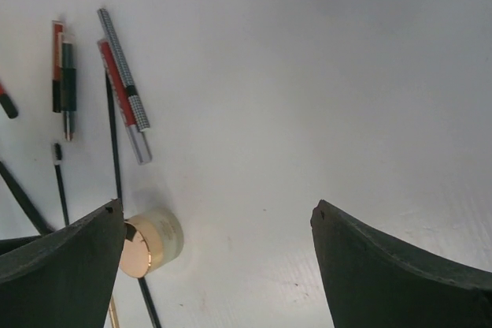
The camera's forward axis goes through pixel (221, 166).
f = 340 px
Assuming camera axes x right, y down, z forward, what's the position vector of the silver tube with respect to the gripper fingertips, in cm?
(-9.2, -10.1, 18.1)
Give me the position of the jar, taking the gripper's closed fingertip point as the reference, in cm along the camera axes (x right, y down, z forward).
(-5.7, 5.2, 16.0)
